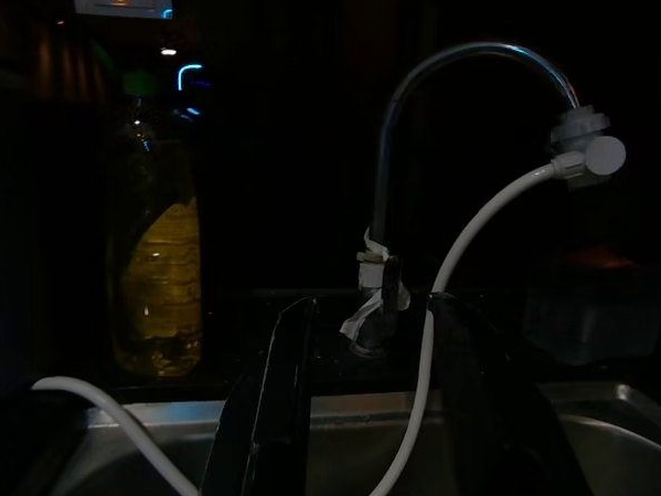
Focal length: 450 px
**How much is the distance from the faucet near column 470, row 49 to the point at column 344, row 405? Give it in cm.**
32.1

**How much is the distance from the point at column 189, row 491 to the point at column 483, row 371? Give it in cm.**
34.9

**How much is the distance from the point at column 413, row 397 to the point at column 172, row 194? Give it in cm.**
28.1

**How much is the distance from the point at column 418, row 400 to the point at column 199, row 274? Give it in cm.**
22.4

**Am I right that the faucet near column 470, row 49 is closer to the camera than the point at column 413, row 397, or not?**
Yes

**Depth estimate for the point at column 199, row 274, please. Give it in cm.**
40.0

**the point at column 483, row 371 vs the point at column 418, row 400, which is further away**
point at column 418, row 400

